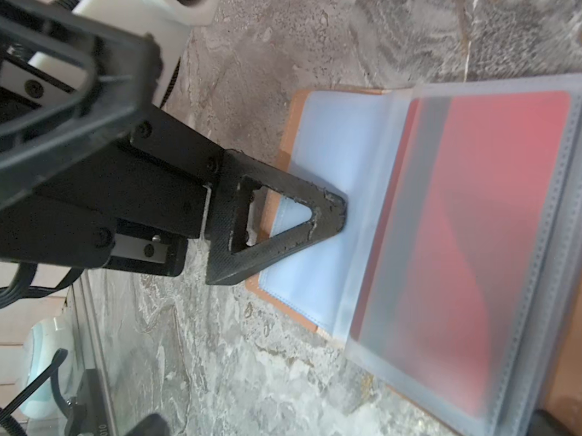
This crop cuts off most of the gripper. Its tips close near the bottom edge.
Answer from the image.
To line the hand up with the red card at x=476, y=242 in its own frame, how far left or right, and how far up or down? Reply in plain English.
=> To line the gripper up with the red card at x=476, y=242 in its own frame, it should move 3.9 cm to the right and 3.5 cm up.
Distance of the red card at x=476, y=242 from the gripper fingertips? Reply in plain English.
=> Straight-line range from the fingertips to the red card at x=476, y=242: 6.1 cm.
